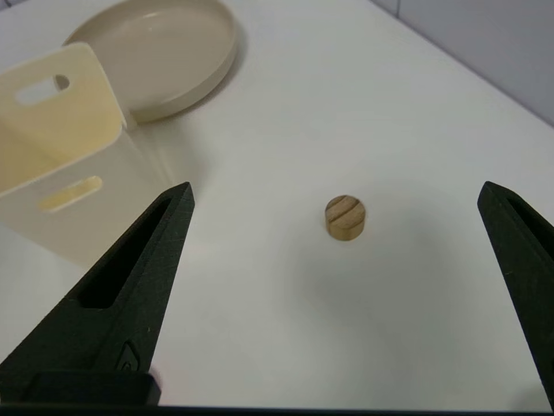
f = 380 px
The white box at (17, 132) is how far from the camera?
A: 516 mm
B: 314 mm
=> B
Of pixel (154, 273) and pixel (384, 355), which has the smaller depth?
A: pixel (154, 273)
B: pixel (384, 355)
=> A
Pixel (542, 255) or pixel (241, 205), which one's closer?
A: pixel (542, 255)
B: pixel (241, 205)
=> A
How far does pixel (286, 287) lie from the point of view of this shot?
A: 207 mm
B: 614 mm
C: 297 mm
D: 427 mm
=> C
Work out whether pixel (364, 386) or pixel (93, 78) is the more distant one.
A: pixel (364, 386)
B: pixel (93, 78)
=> B
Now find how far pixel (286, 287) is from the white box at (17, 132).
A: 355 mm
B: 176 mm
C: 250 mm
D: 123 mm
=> C
